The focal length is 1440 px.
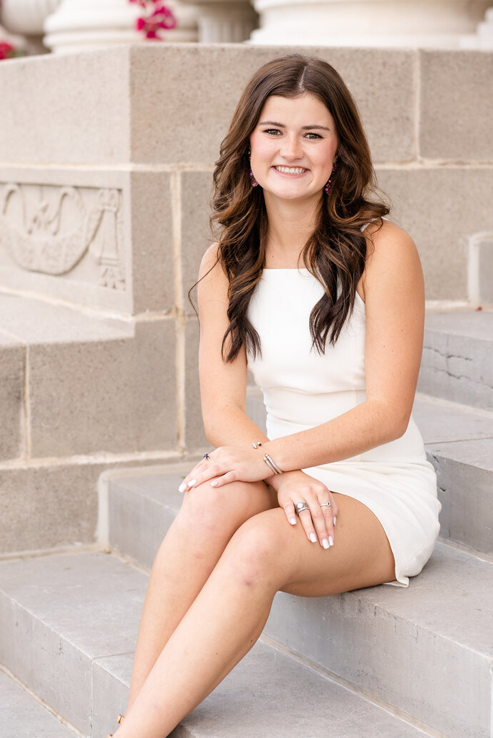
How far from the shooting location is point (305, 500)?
9.01 ft

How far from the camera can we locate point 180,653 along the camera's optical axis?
2655 millimetres

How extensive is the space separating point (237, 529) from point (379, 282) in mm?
622

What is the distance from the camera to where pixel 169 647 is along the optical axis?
268cm

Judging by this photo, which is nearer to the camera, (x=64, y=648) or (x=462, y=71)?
(x=64, y=648)

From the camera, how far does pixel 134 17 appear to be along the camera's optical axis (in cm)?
768

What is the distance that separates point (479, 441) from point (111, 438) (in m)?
1.20

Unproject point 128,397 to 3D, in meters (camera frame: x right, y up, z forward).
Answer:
(-0.34, -0.08, 4.22)

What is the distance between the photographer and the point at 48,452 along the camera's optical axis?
4157mm

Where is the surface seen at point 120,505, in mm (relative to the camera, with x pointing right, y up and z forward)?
(-355, -385, 4103)

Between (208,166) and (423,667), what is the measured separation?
1.93 metres

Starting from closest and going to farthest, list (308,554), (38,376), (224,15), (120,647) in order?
(308,554) < (120,647) < (38,376) < (224,15)

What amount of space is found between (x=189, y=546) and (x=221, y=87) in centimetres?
183

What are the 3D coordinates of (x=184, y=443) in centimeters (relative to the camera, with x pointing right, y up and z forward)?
(-18, -22, 431)

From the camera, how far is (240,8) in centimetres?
760

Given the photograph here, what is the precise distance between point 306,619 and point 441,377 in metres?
1.25

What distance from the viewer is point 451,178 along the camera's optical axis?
15.0 feet

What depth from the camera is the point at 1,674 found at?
149 inches

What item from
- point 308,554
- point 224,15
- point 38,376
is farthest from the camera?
point 224,15

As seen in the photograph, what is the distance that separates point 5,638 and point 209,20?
4.75m

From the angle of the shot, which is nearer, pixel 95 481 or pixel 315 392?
pixel 315 392

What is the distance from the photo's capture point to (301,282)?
10.2ft

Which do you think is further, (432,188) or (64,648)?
(432,188)
